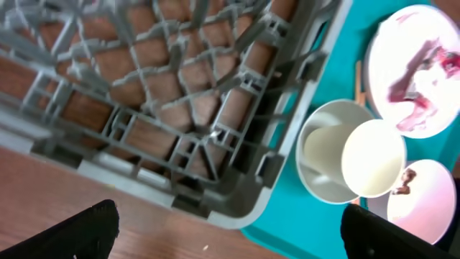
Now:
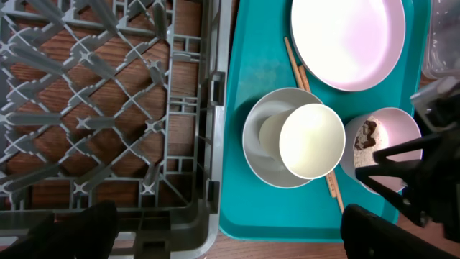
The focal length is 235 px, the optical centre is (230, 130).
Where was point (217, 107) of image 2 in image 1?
[308, 84]
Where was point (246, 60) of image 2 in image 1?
hidden
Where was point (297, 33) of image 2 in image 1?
[371, 61]
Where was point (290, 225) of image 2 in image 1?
[300, 245]
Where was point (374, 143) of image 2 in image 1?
[408, 192]
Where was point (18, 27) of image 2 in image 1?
out of view
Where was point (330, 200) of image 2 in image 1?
hidden
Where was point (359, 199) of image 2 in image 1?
hidden
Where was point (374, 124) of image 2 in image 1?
[414, 173]
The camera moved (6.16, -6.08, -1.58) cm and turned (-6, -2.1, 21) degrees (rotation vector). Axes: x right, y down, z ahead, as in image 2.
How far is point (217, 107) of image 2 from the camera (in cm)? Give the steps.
Same point in image 1: (308, 84)
Lens distortion: small
With the camera's turn undone = (308, 84) rotated by (6, 2.1, -21) degrees = (293, 30)
Shift in y = 30 - 107 = -77 px
Pixels from centre = 30 - 130 = -100 px
Depth = (focal length × move down - pixels from centre × move ahead) / shift = (235 × (-6.08) - (-100) × (-1.58)) / (-77) = (-1428.8 - 158) / (-77) = -1586.8 / (-77) = 20.6 cm
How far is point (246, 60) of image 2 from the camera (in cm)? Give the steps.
Same point in image 1: hidden, so can't triangulate
Depth by eye ≈ 30.6 cm
